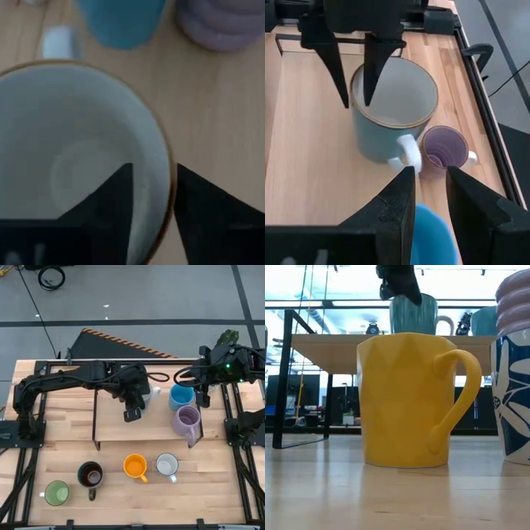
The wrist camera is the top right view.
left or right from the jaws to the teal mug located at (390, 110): Left
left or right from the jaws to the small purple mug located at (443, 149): Right
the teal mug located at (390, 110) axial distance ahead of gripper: 16 cm
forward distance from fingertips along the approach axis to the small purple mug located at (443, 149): 35 cm
